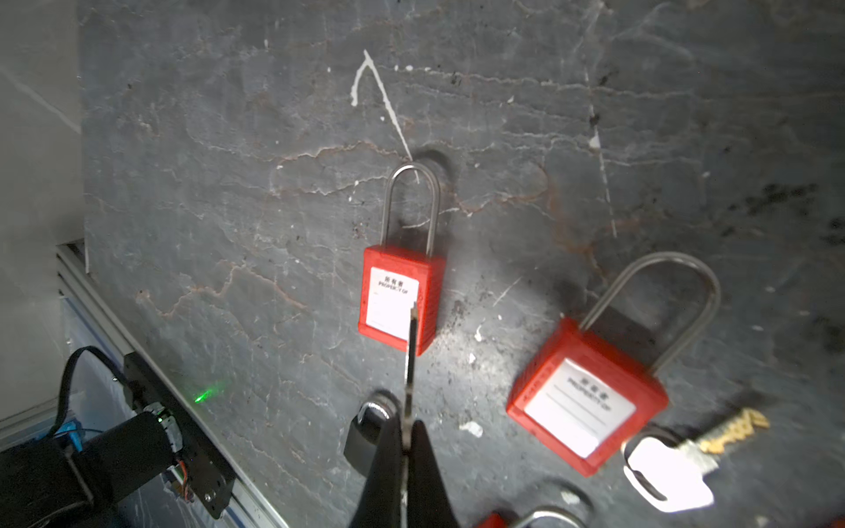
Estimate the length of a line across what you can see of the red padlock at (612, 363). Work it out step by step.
Actual span ≈ 8.7 cm
Opposite edges: (547, 446), (697, 259)
Apparent span = sqrt((697 - 547)^2 + (446 - 259)^2) = 240 px
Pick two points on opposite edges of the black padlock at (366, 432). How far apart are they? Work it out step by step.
Actual span ≈ 4.9 cm
Opposite edges: (351, 465), (384, 393)
Apparent span = sqrt((384 - 351)^2 + (465 - 393)^2) = 79 px
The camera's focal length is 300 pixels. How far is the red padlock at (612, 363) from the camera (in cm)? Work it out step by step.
Depth = focal length * actual span / apparent span = 300 * 8.7 / 240 = 10.9 cm
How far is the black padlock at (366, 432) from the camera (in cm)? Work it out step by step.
Depth = focal length * actual span / apparent span = 300 * 4.9 / 79 = 18.6 cm
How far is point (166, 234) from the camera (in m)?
0.28
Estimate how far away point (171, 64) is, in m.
0.23
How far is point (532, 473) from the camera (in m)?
0.15
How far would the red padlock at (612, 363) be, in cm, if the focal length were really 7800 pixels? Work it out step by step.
Depth = focal length * actual span / apparent span = 7800 * 8.7 / 240 = 282.8 cm
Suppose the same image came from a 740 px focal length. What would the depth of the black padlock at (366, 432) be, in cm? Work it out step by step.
Depth = focal length * actual span / apparent span = 740 * 4.9 / 79 = 45.9 cm
